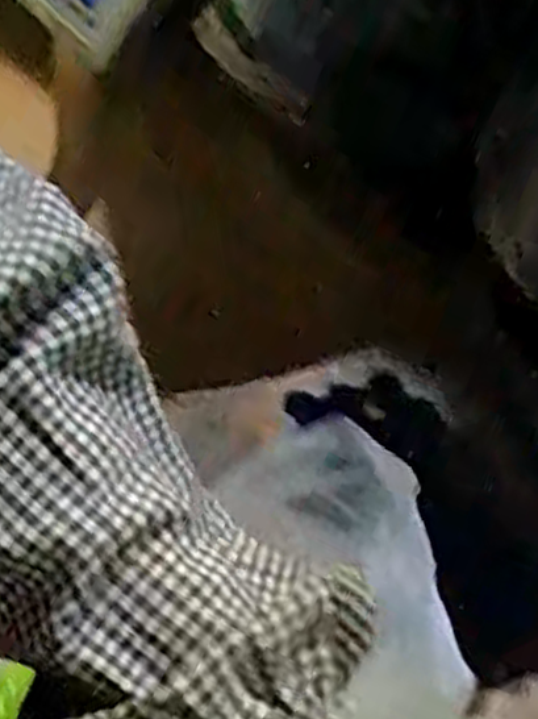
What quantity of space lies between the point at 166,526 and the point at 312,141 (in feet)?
1.930

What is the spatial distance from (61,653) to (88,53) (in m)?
0.527

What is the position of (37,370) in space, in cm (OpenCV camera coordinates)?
(-6.4, 0.3, 27.9)

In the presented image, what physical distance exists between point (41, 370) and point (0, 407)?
0.015m

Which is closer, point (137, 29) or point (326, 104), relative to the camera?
point (137, 29)

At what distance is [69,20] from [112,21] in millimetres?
44

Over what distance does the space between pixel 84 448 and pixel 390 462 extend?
265mm

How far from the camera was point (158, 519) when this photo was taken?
28.6cm

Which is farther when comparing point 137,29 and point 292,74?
point 292,74

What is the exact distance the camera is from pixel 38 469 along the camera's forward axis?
0.897ft

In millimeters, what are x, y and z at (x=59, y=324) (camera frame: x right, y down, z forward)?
(-59, -10, 286)

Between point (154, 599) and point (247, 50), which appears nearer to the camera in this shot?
point (154, 599)

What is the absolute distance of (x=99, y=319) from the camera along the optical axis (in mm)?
294

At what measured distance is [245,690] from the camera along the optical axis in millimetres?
261

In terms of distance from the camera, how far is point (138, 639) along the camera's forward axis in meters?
0.275

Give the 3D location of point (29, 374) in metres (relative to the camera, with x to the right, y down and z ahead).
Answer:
(-0.065, 0.004, 0.277)

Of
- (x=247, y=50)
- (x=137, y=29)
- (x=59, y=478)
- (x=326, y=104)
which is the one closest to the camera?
(x=59, y=478)

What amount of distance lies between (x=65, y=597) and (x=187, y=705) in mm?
43

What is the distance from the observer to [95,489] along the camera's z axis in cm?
27.6

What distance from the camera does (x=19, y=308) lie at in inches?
11.08

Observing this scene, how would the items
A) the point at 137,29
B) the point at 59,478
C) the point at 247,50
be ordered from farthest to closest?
the point at 247,50, the point at 137,29, the point at 59,478

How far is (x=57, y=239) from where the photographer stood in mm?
287

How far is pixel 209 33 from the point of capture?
0.935 m
